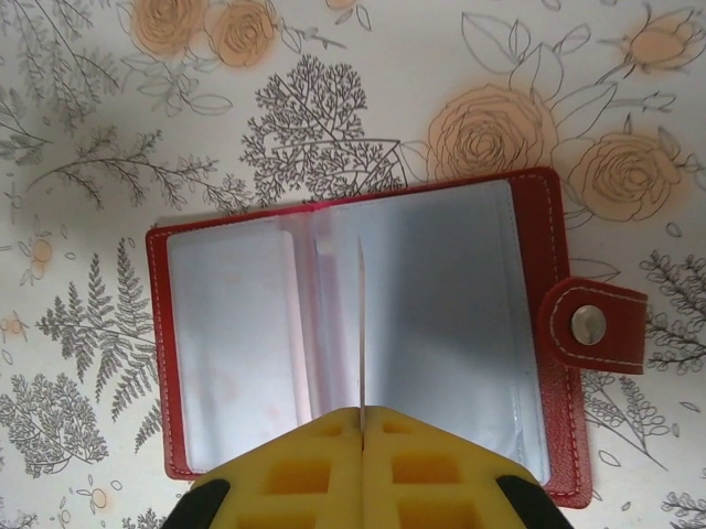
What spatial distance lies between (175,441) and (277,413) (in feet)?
0.175

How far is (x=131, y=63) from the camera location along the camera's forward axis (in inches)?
7.42

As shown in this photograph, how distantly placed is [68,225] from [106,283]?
36 mm

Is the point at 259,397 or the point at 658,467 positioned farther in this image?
the point at 259,397

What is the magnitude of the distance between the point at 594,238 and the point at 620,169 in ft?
0.071

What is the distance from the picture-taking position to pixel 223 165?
0.173 meters

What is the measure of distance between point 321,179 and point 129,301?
0.348 feet

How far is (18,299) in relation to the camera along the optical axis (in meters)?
0.217

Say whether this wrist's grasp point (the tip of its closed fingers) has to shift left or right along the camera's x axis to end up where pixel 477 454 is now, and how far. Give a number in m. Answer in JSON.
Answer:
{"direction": "right", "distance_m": 0.018}

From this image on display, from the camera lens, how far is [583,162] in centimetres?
13.0

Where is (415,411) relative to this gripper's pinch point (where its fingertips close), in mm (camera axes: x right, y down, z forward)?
(19, 15, 54)

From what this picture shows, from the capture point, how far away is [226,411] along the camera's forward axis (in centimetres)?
17.6

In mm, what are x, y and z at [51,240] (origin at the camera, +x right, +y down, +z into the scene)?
(-149, -11, 208)

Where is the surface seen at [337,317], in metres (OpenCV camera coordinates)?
(-0.007, 0.020, 0.158)

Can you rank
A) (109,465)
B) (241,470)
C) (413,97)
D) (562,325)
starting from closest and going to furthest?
(241,470) → (562,325) → (413,97) → (109,465)

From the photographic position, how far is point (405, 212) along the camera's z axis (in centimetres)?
14.9

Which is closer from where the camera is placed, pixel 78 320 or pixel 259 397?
pixel 259 397

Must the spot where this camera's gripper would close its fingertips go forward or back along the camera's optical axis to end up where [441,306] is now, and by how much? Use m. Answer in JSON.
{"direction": "forward", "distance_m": 0.051}

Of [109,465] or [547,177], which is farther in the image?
[109,465]

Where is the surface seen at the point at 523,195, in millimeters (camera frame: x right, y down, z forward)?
(53, -22, 136)

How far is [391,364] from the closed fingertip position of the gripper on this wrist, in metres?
0.058

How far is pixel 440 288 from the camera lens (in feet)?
0.475

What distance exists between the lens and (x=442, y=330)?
5.69 inches

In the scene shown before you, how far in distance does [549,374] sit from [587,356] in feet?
0.061

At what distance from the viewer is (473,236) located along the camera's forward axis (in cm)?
14.1

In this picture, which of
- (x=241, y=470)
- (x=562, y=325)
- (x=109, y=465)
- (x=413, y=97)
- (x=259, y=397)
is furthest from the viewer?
(x=109, y=465)

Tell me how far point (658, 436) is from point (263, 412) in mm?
133
